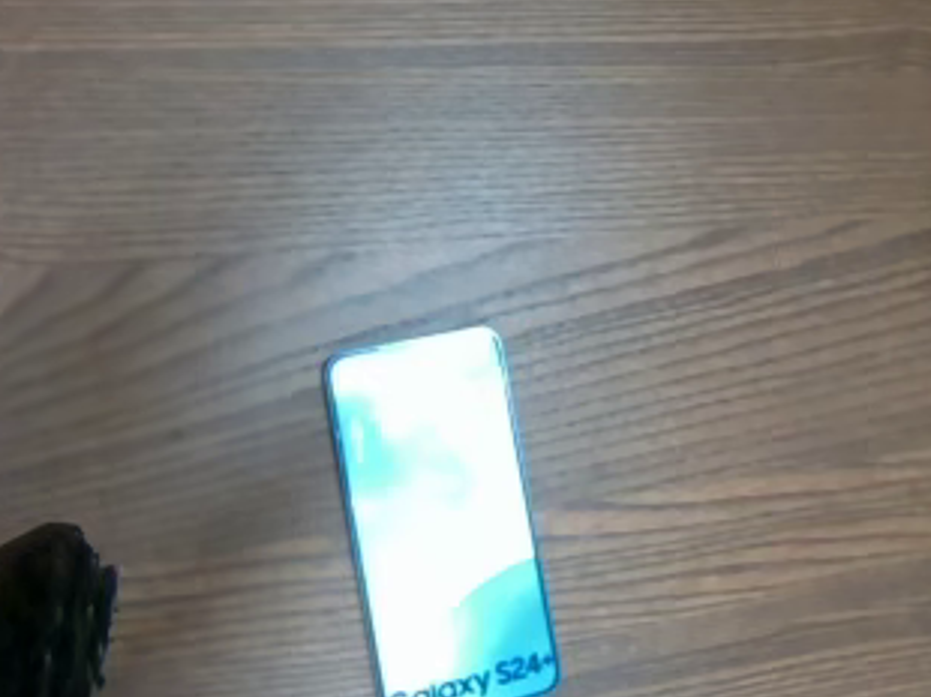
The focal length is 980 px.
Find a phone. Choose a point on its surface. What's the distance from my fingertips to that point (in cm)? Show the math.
Where the fingertips would meet: pixel (572, 582), depth ~ 9.5 cm
Phone: pixel (415, 395), depth ~ 41.5 cm
Ahead = object depth - fingertip depth = 41.5 - 9.5 = 32.0 cm
Right of the fingertips ~ -7.0 cm
Down from the fingertips ~ 3.4 cm
Distance = sqrt(ahead**2 + right**2 + down**2) = sqrt(32.0**2 + (-7.0)**2 + 3.4**2) = 32.9 cm
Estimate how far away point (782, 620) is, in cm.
46.0
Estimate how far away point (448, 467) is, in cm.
41.5
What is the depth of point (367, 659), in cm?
40.3
